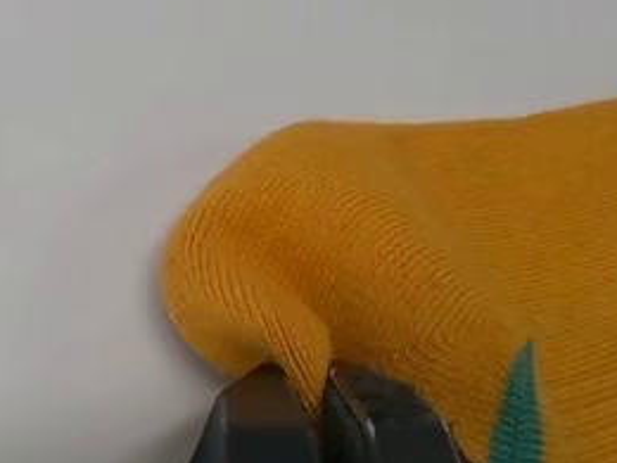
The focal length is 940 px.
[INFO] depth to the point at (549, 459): 106 mm
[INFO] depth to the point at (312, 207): 107 mm
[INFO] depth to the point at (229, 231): 106 mm
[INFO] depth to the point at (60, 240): 104 mm
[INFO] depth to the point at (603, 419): 113 mm
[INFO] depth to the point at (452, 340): 102 mm
